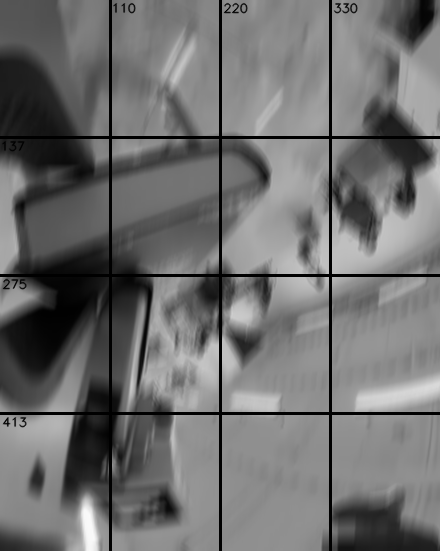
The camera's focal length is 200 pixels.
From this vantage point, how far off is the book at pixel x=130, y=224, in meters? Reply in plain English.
About 0.08 m from the camera.
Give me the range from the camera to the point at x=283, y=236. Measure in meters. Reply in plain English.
Close to 3.24 m.
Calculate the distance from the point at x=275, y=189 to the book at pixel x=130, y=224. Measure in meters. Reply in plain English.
That's roughly 2.00 m.
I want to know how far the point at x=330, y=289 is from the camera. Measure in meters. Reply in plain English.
Depth: 5.51 m.
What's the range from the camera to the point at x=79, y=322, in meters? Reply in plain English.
Depth: 0.07 m.
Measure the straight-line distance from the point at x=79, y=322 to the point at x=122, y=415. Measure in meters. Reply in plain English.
Looks like 0.07 m.
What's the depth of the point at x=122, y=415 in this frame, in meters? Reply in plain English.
Roughly 0.10 m from the viewpoint.
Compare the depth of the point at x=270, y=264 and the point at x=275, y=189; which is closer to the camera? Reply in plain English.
The point at x=275, y=189 is closer to the camera.
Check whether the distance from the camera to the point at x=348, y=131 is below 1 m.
no
